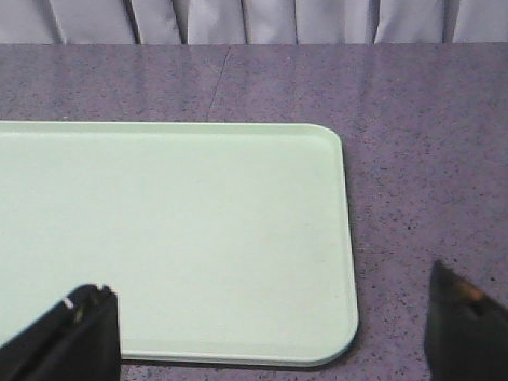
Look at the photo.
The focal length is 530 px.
<question>Looking at the image, how far left or right of the fingertips is the tray at (214, 228), in cm?</question>
<answer>left: 4.0 cm</answer>
<question>How far past the fingertips, in the pointing direction, is the tray at (214, 228), in cm?</question>
<answer>28.1 cm</answer>
